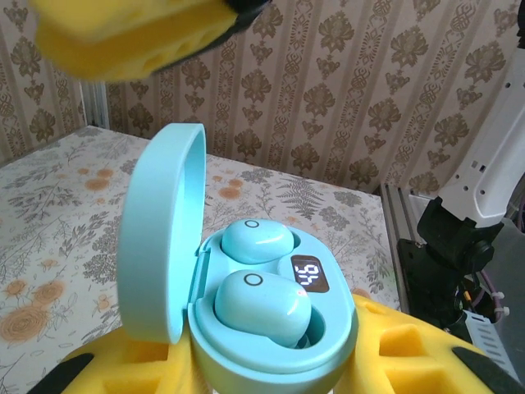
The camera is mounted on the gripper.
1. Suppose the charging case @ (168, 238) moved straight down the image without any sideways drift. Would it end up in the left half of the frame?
yes
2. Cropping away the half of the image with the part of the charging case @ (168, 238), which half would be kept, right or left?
right
